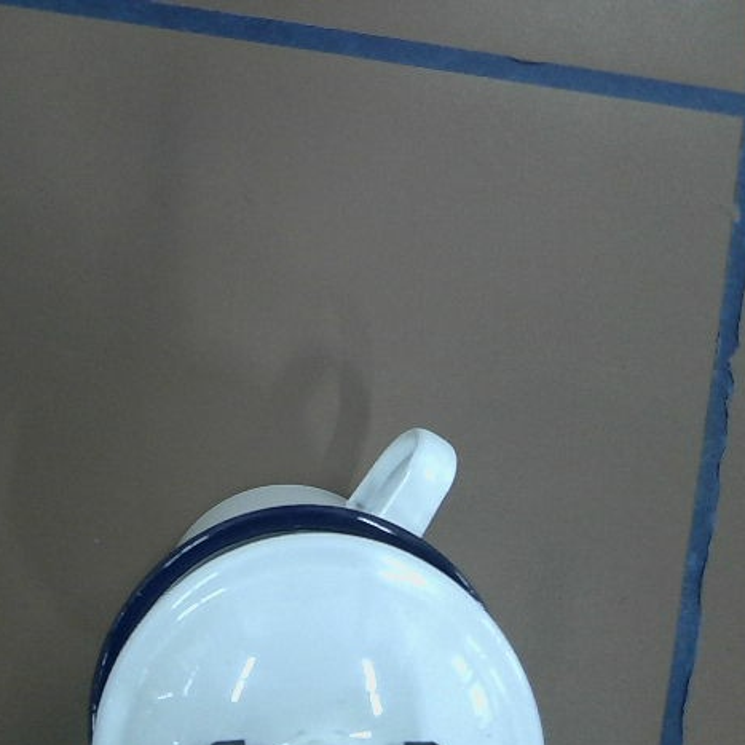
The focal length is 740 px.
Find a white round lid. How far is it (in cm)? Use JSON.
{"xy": [316, 646], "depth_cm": 15.6}
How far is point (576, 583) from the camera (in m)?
0.292
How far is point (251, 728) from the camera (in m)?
0.152
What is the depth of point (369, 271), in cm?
29.0
